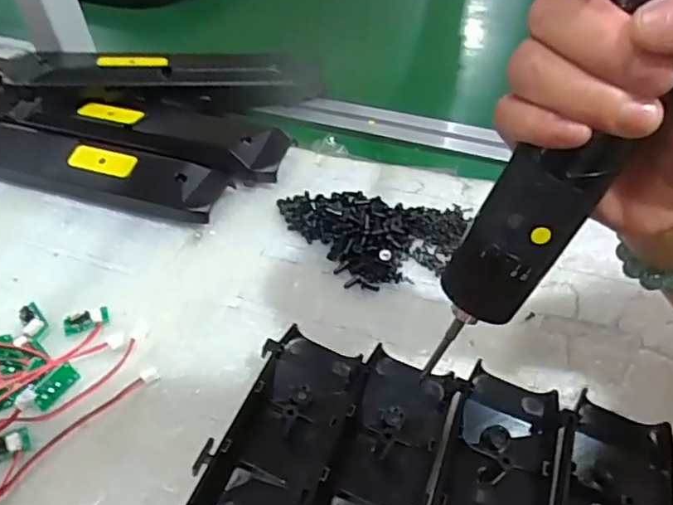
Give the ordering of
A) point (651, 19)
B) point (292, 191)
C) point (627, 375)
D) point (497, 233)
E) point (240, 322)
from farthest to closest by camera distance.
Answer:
point (292, 191)
point (240, 322)
point (627, 375)
point (497, 233)
point (651, 19)

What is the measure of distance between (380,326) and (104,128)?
0.992 feet

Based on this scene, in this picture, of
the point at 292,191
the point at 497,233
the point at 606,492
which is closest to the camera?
the point at 497,233

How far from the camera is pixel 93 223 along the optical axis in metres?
0.46

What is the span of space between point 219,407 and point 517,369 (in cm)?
17.6

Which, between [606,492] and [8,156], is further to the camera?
[8,156]

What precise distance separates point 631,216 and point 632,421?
150 mm

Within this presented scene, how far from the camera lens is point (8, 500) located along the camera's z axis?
0.31m

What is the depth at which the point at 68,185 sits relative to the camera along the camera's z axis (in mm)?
470

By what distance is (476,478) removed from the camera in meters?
0.30

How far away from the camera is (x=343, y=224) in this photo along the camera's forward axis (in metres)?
0.42

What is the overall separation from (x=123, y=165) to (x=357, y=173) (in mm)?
187

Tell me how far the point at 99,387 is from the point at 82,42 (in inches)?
14.51

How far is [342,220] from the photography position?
0.43 m

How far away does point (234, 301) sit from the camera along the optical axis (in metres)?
0.40

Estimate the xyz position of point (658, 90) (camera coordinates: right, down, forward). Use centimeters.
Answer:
(9.2, -4.6, 17.2)

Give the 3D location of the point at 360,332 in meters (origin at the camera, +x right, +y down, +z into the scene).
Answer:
(0.015, 0.051, 0.371)

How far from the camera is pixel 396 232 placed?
0.42 metres

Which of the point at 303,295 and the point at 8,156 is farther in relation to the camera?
the point at 8,156

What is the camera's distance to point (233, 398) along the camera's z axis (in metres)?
0.34

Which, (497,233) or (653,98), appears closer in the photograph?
(653,98)

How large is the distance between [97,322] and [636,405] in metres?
0.33

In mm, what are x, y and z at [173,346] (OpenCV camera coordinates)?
(-104, 60, 371)
